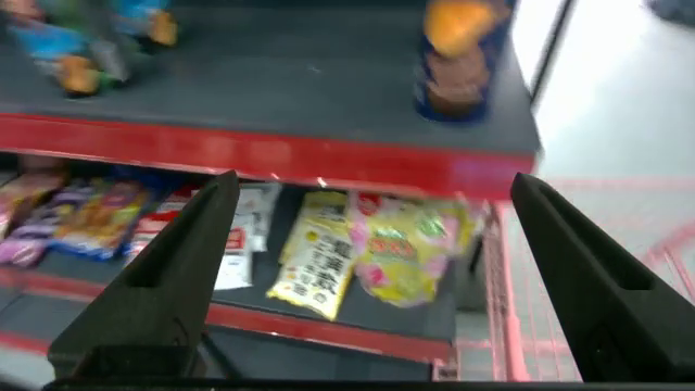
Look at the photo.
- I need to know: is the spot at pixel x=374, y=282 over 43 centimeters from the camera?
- Yes
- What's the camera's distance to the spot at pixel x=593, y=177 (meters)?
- The camera is 1.611 meters from the spot at pixel x=593, y=177.
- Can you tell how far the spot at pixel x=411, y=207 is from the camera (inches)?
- The camera is 22.0 inches from the spot at pixel x=411, y=207.
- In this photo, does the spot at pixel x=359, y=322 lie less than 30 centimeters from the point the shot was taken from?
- No
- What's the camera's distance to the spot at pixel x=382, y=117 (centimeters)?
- Close to 31.1 centimeters.
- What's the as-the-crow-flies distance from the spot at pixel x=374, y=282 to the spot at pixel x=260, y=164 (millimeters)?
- Somewhere around 392 millimeters.
